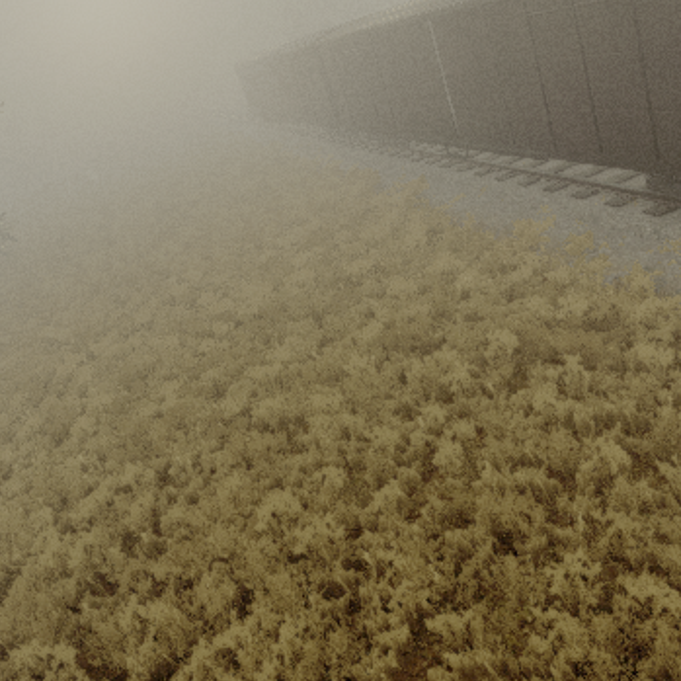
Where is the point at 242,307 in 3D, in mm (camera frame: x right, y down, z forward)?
(-2559, -896, 15829)

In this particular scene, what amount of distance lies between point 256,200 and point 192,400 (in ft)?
45.8

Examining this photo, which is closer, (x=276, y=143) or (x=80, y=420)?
(x=80, y=420)

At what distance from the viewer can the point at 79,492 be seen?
10931 millimetres

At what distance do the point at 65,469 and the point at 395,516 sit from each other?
6.64 metres

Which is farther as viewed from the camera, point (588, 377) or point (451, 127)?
point (451, 127)

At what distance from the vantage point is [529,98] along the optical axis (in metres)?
13.5

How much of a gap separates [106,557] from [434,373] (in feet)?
18.7

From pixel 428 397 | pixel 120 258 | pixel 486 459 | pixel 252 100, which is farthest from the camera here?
pixel 252 100

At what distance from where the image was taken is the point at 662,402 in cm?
919

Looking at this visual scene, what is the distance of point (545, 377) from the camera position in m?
10.2

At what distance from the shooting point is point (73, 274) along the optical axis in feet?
76.8

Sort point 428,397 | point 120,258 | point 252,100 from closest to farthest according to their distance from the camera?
point 428,397 < point 120,258 < point 252,100

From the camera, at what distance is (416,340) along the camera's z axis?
473 inches

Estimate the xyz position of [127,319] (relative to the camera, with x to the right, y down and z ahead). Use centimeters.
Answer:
(-602, -62, 1696)

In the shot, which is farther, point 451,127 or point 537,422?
point 451,127

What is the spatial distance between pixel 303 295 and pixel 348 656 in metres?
9.07

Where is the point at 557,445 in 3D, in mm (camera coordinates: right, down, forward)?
(2656, 1254, 8676)

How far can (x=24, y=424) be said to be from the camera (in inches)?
556

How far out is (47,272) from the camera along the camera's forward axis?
2574 cm

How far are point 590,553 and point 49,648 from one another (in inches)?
249
